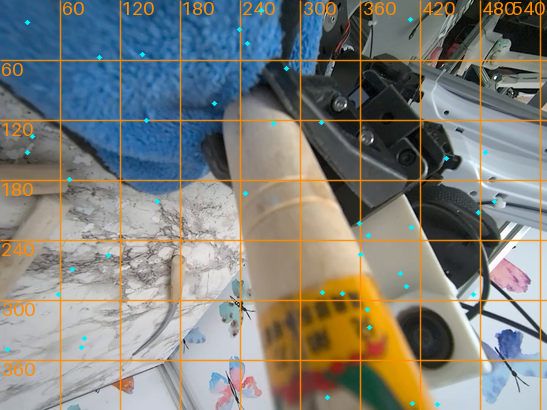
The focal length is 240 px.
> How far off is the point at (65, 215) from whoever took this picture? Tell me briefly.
Around 25.1cm.
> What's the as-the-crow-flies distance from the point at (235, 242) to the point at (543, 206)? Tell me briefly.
roughly 46.8cm
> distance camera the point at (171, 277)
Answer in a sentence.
The point at (171, 277) sits about 43.0cm away.
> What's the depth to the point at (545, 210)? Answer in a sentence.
The depth is 23.9cm.
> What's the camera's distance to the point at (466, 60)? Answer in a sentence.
That's 102.3cm.
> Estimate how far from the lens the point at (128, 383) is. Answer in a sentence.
It's roughly 59.2cm from the lens.
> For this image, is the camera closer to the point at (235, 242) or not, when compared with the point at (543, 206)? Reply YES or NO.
NO
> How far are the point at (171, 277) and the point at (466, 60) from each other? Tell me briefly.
132.0cm
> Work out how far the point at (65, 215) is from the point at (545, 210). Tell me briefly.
Looks like 47.9cm.
